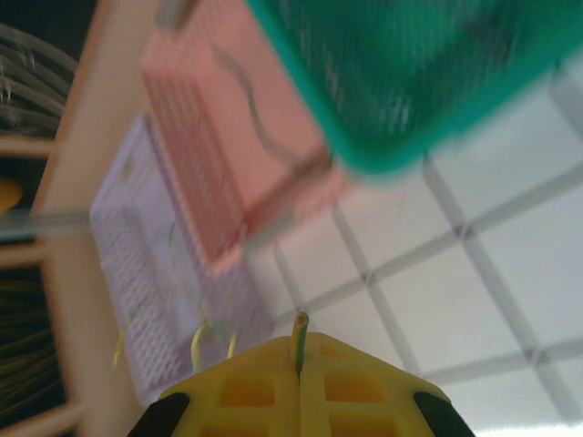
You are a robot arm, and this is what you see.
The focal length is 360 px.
Can you tell if the point at (258, 361) is closer to the camera than the point at (374, 334)? Answer yes or no.
Yes.
Is distance camera to the point at (75, 84) smaller than 84cm? Answer yes or no.
Yes.
How far is the point at (88, 197) from me, looking through this camera?
About 82.9cm.
which one closer to camera, the point at (405, 213) or the point at (61, 127)?
The point at (405, 213).
quick q: the point at (361, 209) under 60cm from the cam? Answer yes or no.
Yes.
